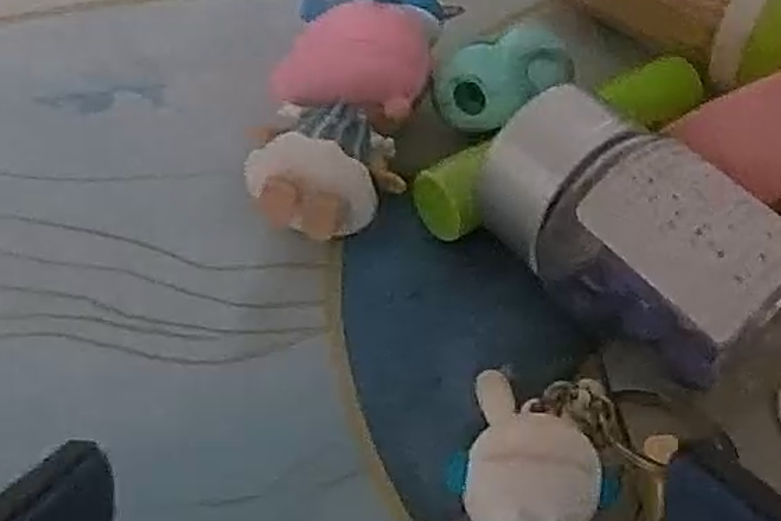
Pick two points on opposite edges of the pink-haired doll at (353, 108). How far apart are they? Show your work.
True size: about 3.2 cm
Edge pixels: (270, 83), (401, 123)
Apparent size = sqrt((401 - 270)^2 + (123 - 83)^2) = 137 px
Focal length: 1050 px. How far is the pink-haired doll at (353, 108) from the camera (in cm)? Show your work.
Depth = focal length * true size / apparent size = 1050 * 3.2 / 137 = 24.5 cm
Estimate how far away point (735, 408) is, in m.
0.20
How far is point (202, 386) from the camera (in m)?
0.21
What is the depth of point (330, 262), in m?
0.23
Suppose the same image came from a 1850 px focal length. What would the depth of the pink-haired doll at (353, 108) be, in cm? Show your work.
Depth = focal length * true size / apparent size = 1850 * 3.2 / 137 = 43.2 cm
